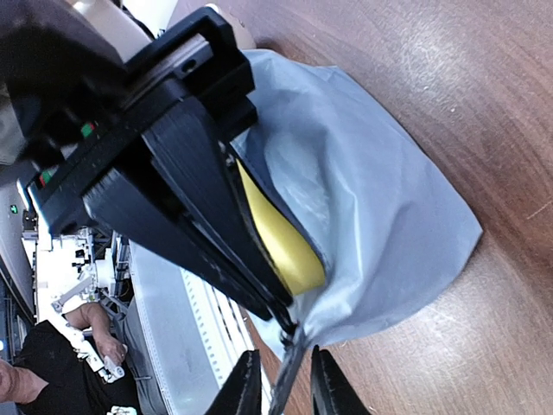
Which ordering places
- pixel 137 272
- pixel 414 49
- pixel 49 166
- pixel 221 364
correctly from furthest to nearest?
pixel 137 272
pixel 221 364
pixel 414 49
pixel 49 166

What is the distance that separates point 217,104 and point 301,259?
0.071 m

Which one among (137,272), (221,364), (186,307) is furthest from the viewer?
(137,272)

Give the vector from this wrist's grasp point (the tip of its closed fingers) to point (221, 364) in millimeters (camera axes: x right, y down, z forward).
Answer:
(-79, 154, 249)

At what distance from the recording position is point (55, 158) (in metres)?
0.079

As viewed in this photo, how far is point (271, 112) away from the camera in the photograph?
12.2 cm

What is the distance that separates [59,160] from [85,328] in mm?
1031

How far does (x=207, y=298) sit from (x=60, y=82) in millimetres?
364

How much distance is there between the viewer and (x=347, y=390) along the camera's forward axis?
65 mm

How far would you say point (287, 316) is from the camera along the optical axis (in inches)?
3.86

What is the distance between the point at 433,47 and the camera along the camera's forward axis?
14.2 cm

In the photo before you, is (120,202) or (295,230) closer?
(120,202)

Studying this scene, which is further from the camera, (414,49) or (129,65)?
(414,49)

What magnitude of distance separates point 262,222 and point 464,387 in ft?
0.496

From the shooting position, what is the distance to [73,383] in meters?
0.676

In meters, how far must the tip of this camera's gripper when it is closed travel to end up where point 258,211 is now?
0.055

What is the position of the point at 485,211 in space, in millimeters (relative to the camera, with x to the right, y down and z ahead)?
(105, 3, 125)

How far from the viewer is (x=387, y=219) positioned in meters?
0.086

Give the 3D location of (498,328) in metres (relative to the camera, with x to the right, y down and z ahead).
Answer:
(0.114, 0.064, 0.114)

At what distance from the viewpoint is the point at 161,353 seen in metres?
0.577

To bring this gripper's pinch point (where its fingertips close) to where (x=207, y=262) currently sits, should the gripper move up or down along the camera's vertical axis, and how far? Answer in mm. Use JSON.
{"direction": "up", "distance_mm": 36}

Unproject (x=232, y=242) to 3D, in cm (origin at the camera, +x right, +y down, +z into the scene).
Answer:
(-1.5, 1.2, 9.1)

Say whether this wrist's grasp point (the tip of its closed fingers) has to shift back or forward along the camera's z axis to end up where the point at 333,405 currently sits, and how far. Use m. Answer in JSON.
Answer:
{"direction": "back", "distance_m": 0.033}

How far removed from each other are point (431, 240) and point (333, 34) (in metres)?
0.180

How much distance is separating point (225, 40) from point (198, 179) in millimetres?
50

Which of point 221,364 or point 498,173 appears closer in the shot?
point 498,173

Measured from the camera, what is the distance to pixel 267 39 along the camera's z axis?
270mm
